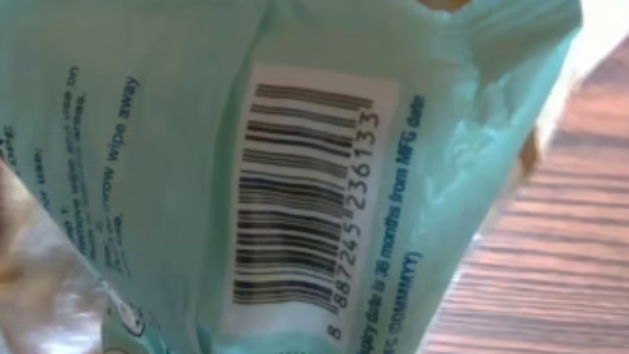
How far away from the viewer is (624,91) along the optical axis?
0.476 ft

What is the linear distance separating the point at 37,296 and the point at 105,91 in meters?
0.116

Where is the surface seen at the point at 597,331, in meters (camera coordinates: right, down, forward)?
(0.082, 0.045, 0.186)

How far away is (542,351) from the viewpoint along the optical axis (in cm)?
19.1

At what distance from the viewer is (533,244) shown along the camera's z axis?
170mm

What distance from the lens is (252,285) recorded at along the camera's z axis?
7.8cm

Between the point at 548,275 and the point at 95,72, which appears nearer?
the point at 95,72

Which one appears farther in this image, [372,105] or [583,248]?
[583,248]

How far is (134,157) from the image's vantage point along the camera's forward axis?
0.088 metres

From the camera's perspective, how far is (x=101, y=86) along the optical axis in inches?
3.71

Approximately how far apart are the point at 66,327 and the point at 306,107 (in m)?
0.141

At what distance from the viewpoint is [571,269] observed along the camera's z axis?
174 mm

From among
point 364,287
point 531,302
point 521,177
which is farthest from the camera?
point 531,302

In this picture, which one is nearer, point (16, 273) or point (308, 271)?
point (308, 271)

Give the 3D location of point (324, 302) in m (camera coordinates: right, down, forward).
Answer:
(0.001, 0.015, 0.077)

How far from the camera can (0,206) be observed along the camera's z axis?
6.72 inches

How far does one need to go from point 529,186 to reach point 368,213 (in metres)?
0.094

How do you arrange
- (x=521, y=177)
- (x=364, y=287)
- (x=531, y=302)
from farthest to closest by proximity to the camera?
(x=531, y=302) > (x=521, y=177) > (x=364, y=287)

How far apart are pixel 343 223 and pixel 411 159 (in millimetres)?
12

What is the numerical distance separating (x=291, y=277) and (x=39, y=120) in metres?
0.050

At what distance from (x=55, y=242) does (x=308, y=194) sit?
0.402 ft

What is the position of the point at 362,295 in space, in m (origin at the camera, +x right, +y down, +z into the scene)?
(0.006, 0.014, 0.077)

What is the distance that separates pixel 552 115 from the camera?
0.149 metres
